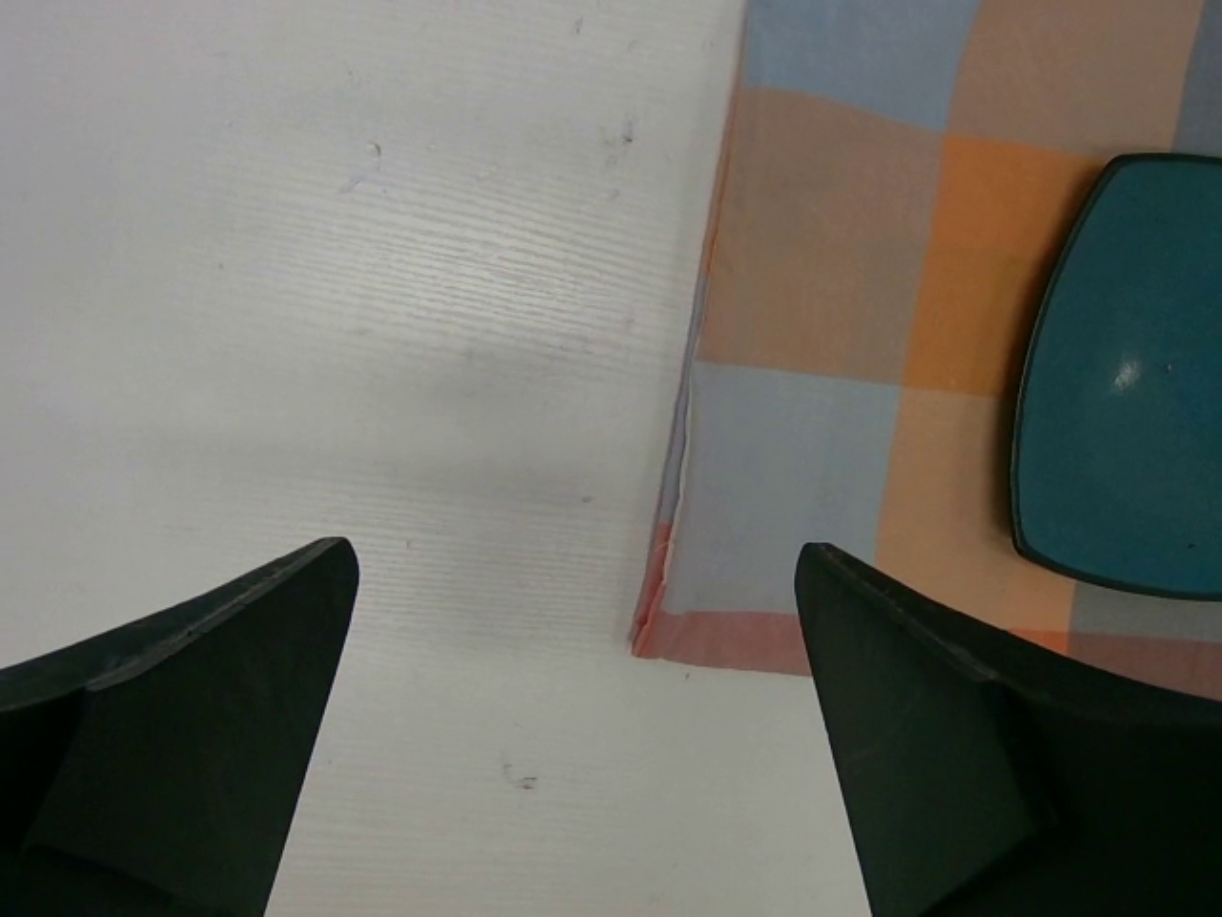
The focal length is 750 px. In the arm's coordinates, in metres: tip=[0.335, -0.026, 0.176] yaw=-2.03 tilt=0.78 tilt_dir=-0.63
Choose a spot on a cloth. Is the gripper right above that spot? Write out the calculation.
Cloth: at (913, 153)
Going straight down, the gripper lands at: (525, 464)
Gap right in the image: about 0.158 m
Gap up in the image: about 0.127 m
Image right, in the arm's axes = (cos(yaw), sin(yaw)) = (cos(-2.03), sin(-2.03)) = (-0.443, -0.896)
Image up, in the arm's axes = (-sin(yaw), cos(yaw)) = (0.896, -0.443)
Move = gap right * image right + gap up * image up = 0.158 * (-0.443, -0.896) + 0.127 * (0.896, -0.443) = (0.044, -0.198) m
New position = tip + move = (0.335, -0.026) + (0.044, -0.198) = (0.379, -0.224) m
Length of the move = sqrt(0.044^2 + (-0.198)^2) = 0.203 m
Lined up (within 0.02 m)? 0.203 >= 0.02, so no
